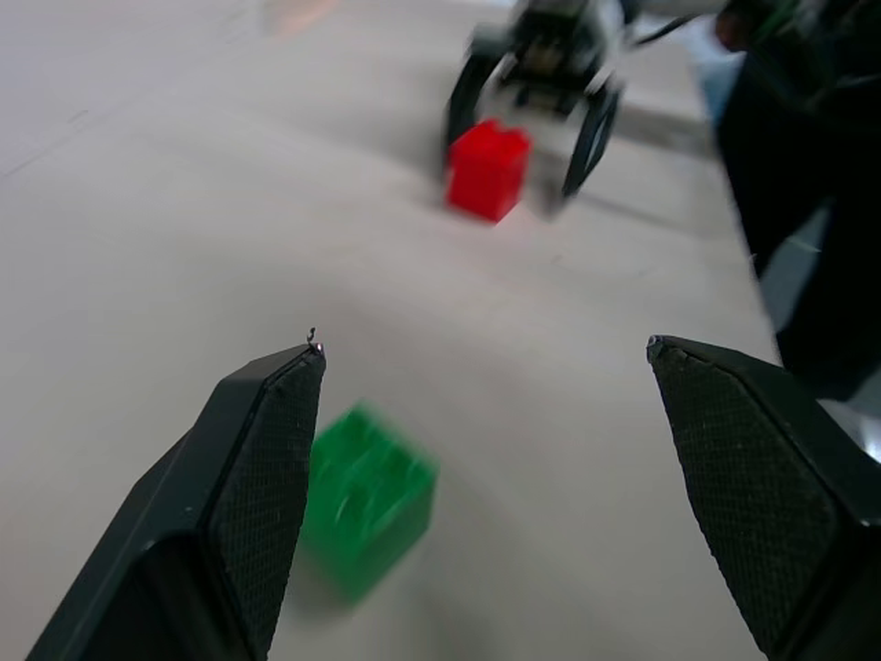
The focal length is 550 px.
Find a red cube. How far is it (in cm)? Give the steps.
Location: (487, 159)
Endpoints: (475, 213), (497, 122)
Size in the image = sqrt((497 - 475)^2 + (213 - 122)^2) = 94 px
Real size: about 4.9 cm
Distance = focal length * real size / size in the image = 550 * 4.9 / 94 = 28.7 cm
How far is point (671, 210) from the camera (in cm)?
32.6
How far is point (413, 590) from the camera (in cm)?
15.7
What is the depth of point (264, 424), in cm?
7.1
